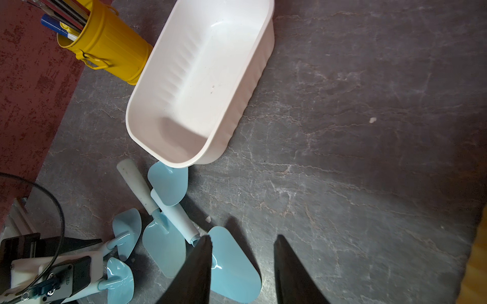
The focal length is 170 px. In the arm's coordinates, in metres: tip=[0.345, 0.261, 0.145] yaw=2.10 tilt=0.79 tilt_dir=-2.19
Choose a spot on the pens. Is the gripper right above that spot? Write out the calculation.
Pens: at (69, 12)
Spot straight below the gripper: (281, 217)
Offset right in the image ≈ -0.246 m
Offset up in the image ≈ 0.247 m
Image right, in the arm's axes = (cos(yaw), sin(yaw)) = (cos(2.10), sin(2.10)) = (-0.505, 0.863)
Image up, in the arm's axes = (-sin(yaw), cos(yaw)) = (-0.863, -0.505)
Move = offset right × image right + offset up × image up = -0.246 × (-0.505, 0.863) + 0.247 × (-0.863, -0.505) = (-0.089, -0.337) m
Target = tip + move = (0.345, 0.261) + (-0.089, -0.337) = (0.256, -0.076) m
Length of the move = √((-0.089)² + (-0.337)²) = 0.349 m
Lined up (within 0.02 m)? 0.349 ≥ 0.02, so no
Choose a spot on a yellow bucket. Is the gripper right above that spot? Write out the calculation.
Yellow bucket: at (110, 44)
Spot straight below the gripper: (281, 217)
Offset right in the image ≈ -0.253 m
Offset up in the image ≈ 0.250 m
Image right, in the arm's axes = (cos(yaw), sin(yaw)) = (cos(2.10), sin(2.10)) = (-0.505, 0.863)
Image up, in the arm's axes = (-sin(yaw), cos(yaw)) = (-0.863, -0.505)
Move = offset right × image right + offset up × image up = -0.253 × (-0.505, 0.863) + 0.250 × (-0.863, -0.505) = (-0.088, -0.345) m
Target = tip + move = (0.345, 0.261) + (-0.088, -0.345) = (0.257, -0.084) m
Length of the move = √((-0.088)² + (-0.345)²) = 0.356 m
Lined up (within 0.02 m)? 0.356 ≥ 0.02, so no
